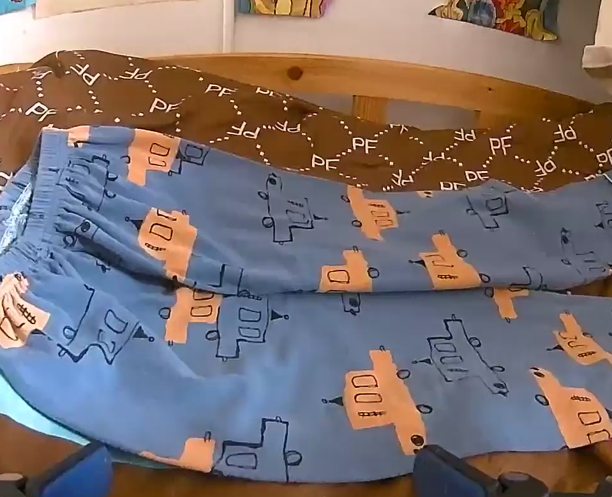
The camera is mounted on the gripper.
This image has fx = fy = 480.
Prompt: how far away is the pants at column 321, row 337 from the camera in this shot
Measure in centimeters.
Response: Around 32.3 cm

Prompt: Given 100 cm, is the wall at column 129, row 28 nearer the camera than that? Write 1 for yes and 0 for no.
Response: 1

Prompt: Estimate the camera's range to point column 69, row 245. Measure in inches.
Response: Around 11.9 in

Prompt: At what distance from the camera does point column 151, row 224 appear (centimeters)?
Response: Around 34.4 cm

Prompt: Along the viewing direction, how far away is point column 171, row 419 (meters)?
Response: Around 0.229 m

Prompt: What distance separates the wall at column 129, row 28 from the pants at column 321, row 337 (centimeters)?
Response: Around 58.0 cm

